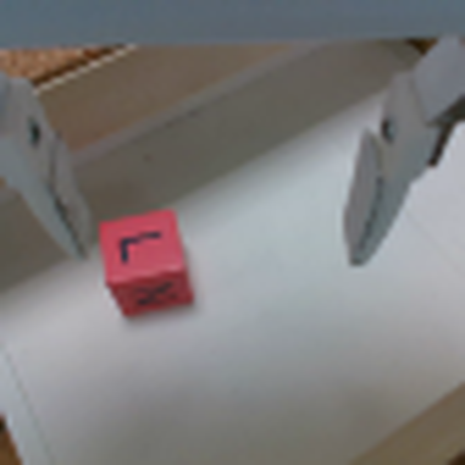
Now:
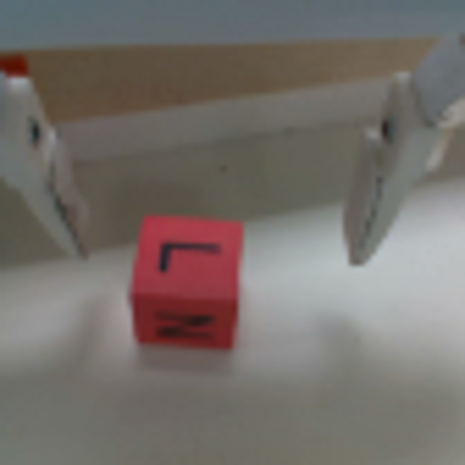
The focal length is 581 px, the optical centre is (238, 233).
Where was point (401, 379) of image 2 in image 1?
[317, 286]
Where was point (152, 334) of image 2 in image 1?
[132, 307]
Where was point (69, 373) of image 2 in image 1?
[80, 350]
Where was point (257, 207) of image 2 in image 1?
[185, 186]
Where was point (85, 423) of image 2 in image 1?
[103, 380]
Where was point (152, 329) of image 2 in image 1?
[130, 303]
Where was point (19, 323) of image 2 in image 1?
[32, 326]
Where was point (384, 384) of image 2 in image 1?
[306, 294]
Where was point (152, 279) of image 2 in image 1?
[119, 270]
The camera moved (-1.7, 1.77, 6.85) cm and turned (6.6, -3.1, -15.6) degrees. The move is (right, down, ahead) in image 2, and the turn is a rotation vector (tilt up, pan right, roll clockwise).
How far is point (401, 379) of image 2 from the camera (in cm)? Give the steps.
Same point in image 1: (317, 286)
Lens distortion: small
Without the rotation = (317, 286) rotated by (-6.6, 3.1, 15.6) degrees = (324, 379)
Parallax in x = 324 - 401 = -77 px
Pixels from centre = 324 - 238 = 86 px
Depth = (focal length · move right - pixels from centre · move ahead) / parallax = (581 · (-1.7) - 86 · 6.85) / (-77) = (-987.7 - 589.1) / (-77) = -1576.8 / (-77) = 20.5 cm
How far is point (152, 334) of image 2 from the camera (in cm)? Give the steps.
Same point in image 1: (132, 307)
Lens distortion: small
Without the rotation = (132, 307) rotated by (-6.6, 3.1, 15.6) degrees = (137, 347)
Parallax in x = 137 - 152 = -15 px
Pixels from centre = 137 - 238 = -101 px
Depth = (focal length · move right - pixels from centre · move ahead) / parallax = (581 · (-1.7) - (-101) · 6.85) / (-15) = (-987.7 - (-691.85)) / (-15) = -295.85 / (-15) = 19.7 cm
